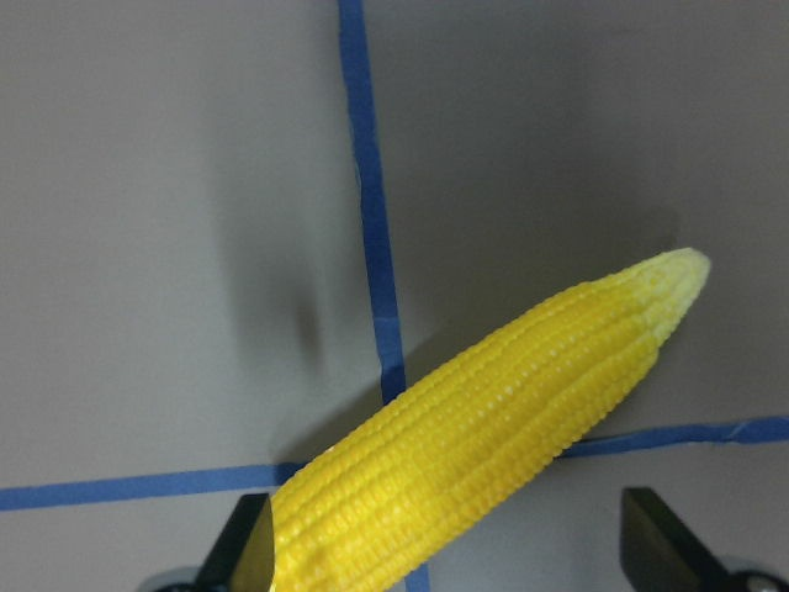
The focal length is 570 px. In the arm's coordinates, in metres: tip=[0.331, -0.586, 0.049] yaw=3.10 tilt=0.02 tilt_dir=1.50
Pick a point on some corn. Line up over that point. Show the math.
Corn: pixel (432, 463)
Spot straight below the gripper: (437, 468)
Gap right in the image ≈ -0.002 m
Gap up in the image ≈ 0.001 m
Image right, in the arm's axes = (cos(yaw), sin(yaw)) = (cos(3.10), sin(3.10)) = (-0.999, 0.042)
Image up, in the arm's axes = (-sin(yaw), cos(yaw)) = (-0.042, -0.999)
Move = gap right × image right + gap up × image up = -0.002 × (-0.999, 0.042) + 0.001 × (-0.042, -0.999) = (0.002, -0.001) m
New position = tip + move = (0.331, -0.586) + (0.002, -0.001) = (0.333, -0.587) m
Length of the move = √(0.002² + (-0.001)²) = 0.002 m
Lined up before moving (within 0.02 m)? 0.002 < 0.02, so yes
